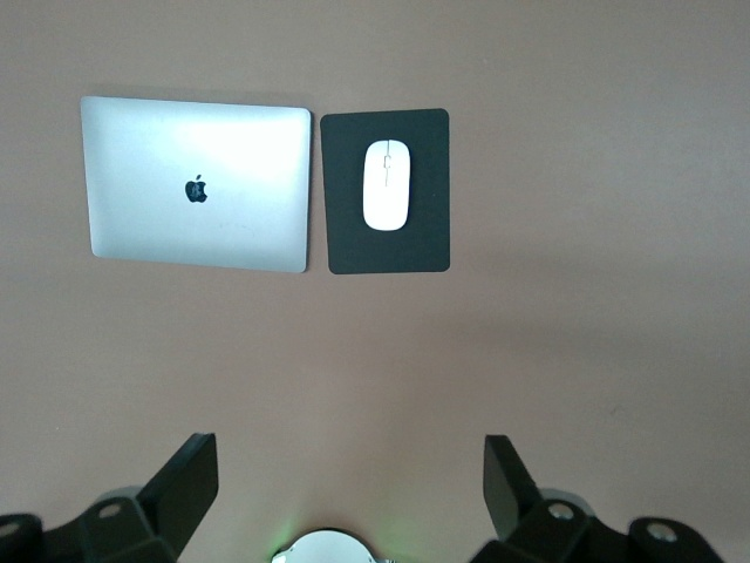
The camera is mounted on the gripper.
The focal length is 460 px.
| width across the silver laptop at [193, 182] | 21.3 centimeters. |
